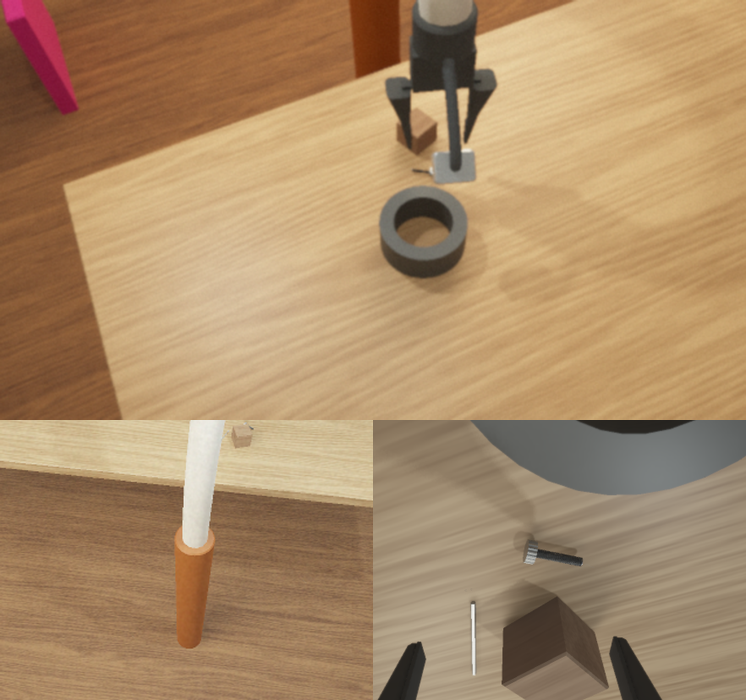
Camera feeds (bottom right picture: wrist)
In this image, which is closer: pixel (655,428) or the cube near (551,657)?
Pixel (655,428)
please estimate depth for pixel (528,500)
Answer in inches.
Around 6.1 in
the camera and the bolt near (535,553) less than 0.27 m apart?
Yes
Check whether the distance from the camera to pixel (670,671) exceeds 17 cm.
Yes
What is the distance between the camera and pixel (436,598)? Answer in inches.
Around 7.3 in
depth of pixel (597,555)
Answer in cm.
Around 18.0 cm
